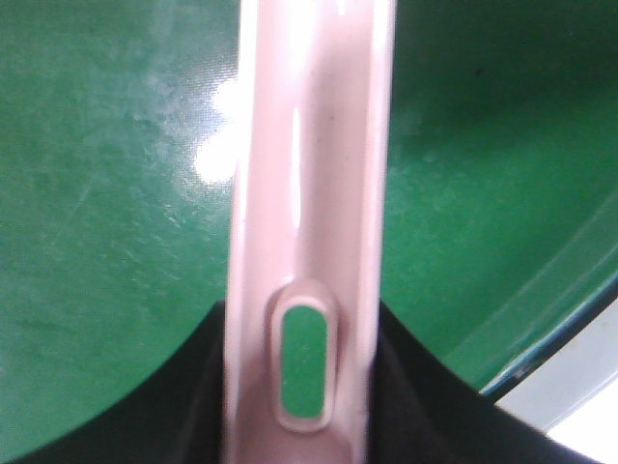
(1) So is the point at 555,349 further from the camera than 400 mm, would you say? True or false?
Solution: False.
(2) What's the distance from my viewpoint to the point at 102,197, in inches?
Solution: 9.2 in.
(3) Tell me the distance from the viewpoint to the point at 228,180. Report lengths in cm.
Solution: 21.8 cm.
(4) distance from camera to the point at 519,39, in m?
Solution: 0.175 m.
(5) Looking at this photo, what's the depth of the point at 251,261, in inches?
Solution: 4.1 in.
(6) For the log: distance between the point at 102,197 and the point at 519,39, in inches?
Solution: 7.6 in.
